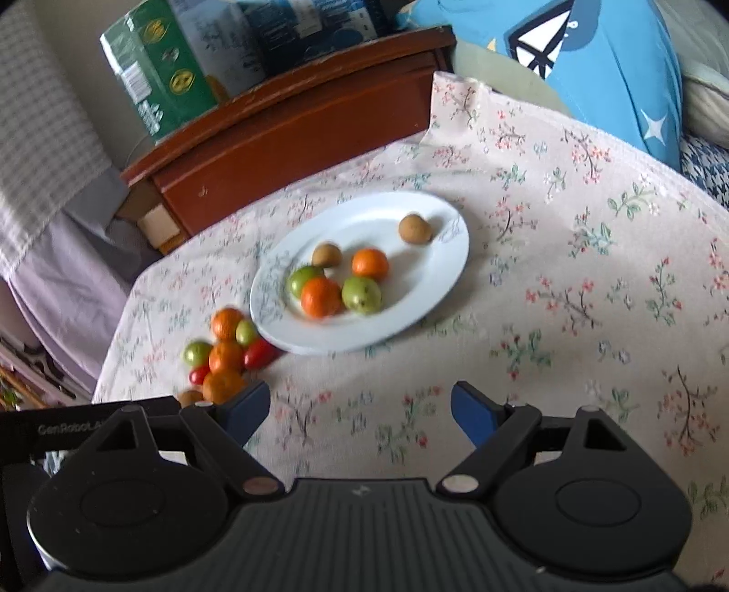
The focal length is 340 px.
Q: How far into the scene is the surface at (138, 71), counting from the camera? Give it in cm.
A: Maybe 28.6 centimeters.
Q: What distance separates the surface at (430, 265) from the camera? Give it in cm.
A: The surface at (430, 265) sits about 26.7 centimeters away.
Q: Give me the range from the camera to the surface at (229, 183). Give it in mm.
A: Its depth is about 436 millimeters.
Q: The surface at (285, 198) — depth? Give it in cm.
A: I'd say 44.9 centimeters.
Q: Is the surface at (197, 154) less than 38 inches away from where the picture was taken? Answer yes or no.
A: Yes
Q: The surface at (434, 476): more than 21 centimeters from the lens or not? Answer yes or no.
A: No
